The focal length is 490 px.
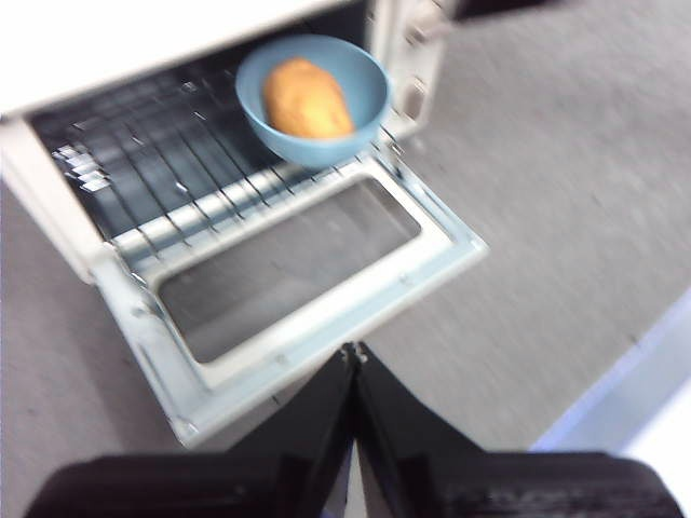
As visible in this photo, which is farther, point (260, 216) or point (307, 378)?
point (260, 216)

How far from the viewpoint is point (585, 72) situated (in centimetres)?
63.8

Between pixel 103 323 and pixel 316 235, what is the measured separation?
20.0cm

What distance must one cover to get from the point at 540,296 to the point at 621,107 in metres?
0.310

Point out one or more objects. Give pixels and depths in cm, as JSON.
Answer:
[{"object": "potato", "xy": [308, 98], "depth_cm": 39.0}, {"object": "lowered door", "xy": [323, 314], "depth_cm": 39.0}, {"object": "bowl", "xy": [323, 151], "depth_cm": 38.4}]

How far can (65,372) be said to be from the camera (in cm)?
38.9

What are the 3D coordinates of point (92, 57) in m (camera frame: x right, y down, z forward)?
(-0.147, -0.114, 0.278)

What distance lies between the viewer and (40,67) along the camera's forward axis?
10.54 inches

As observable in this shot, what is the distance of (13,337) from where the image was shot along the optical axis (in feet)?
1.317

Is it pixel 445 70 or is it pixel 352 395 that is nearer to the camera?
pixel 352 395

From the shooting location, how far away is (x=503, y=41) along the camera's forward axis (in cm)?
66.1

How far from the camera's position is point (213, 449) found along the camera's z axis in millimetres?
369

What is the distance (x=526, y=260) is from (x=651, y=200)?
0.572 feet

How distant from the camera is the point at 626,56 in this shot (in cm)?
66.5

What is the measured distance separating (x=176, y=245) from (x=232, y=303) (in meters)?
0.071

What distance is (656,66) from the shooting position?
0.658m

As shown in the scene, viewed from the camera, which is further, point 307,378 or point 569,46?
point 569,46

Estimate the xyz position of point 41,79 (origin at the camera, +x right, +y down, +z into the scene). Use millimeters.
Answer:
(-170, -98, 267)
